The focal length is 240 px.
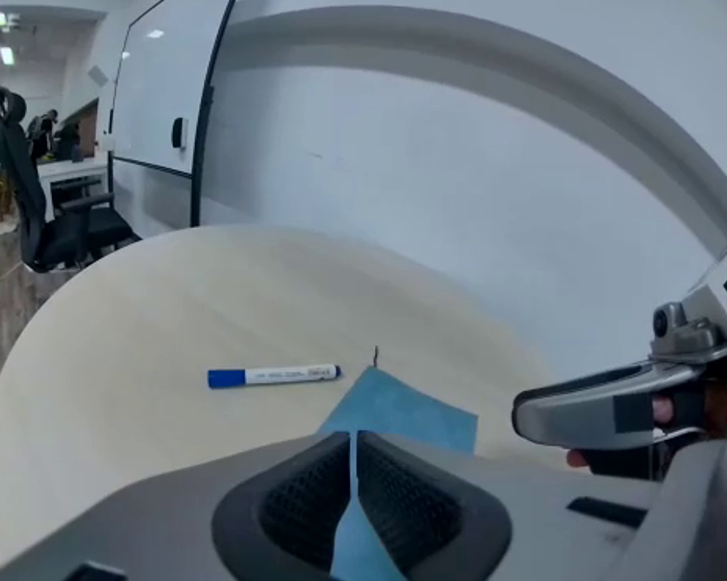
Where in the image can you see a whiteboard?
(173, 105)

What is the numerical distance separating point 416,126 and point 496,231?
0.453 meters

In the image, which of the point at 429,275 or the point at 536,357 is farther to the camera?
the point at 429,275

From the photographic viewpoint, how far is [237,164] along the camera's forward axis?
1.067m

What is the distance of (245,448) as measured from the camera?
16.4 cm

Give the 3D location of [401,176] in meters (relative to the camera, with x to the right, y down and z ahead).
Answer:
(0.136, -0.412, 0.820)

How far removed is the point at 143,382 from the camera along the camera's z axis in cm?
17.7

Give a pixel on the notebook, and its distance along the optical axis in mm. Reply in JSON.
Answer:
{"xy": [402, 416], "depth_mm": 237}

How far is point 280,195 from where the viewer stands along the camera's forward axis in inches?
40.47

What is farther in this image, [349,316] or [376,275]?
[376,275]

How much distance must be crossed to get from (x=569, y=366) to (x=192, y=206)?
1593 millimetres

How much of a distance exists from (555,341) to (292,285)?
926 mm

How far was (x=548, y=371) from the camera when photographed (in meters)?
0.435

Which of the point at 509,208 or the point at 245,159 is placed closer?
the point at 509,208

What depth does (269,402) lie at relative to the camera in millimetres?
213

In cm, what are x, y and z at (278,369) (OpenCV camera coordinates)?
(-9.5, 8.8, 24.6)

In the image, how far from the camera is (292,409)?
0.705 ft

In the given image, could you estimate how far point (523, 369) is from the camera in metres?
0.409

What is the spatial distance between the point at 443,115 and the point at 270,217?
84.2cm
